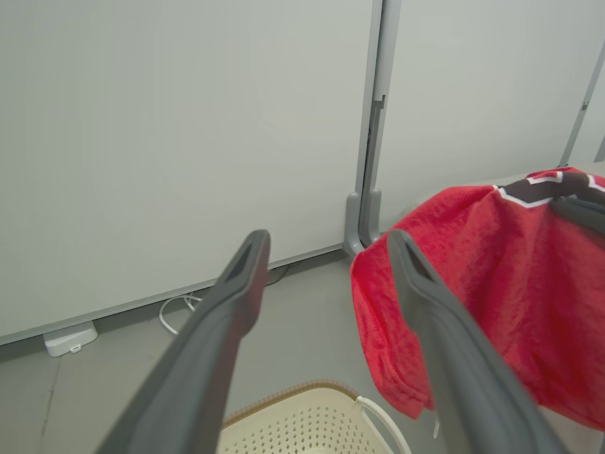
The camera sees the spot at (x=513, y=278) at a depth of 162 mm.
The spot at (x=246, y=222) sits 762 mm from the camera.
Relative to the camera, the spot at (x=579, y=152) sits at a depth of 1182 mm.
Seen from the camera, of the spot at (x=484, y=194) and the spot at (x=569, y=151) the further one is the spot at (x=569, y=151).
